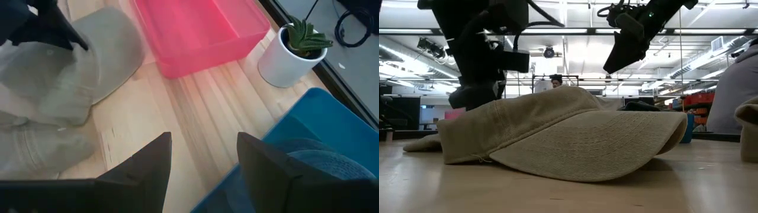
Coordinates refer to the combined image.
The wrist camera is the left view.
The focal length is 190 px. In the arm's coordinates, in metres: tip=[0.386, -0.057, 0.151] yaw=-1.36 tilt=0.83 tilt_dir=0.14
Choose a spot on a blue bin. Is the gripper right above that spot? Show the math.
Blue bin: pixel (313, 136)
Spot straight below the gripper: (185, 177)
Error right in the image ≈ 0.197 m
Error up in the image ≈ 0.063 m
Image right, in the arm's axes = (cos(yaw), sin(yaw)) = (cos(-1.36), sin(-1.36)) = (0.209, -0.978)
Image up, in the arm's axes = (-sin(yaw), cos(yaw)) = (0.978, 0.209)
Move = error right · image right + error up · image up = 0.197 · (0.209, -0.978) + 0.063 · (0.978, 0.209) = (0.103, -0.179) m
Target = tip + move = (0.386, -0.057) + (0.103, -0.179) = (0.489, -0.236) m
Distance to move = √(0.103² + (-0.179)²) = 0.207 m
Lined up (within 0.02 m)? 0.207 ≥ 0.02, so no
